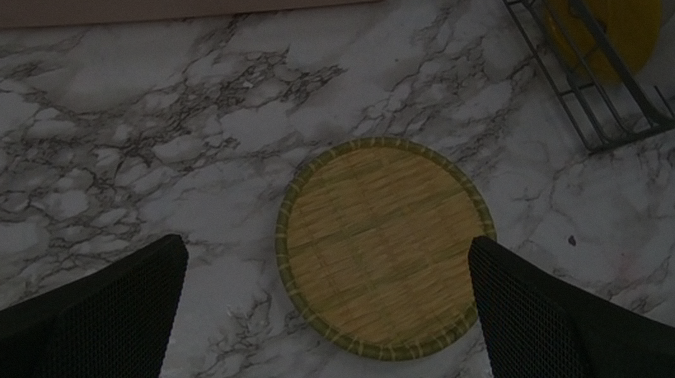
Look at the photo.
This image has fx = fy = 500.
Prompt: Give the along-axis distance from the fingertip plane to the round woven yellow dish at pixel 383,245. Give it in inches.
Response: 5.5

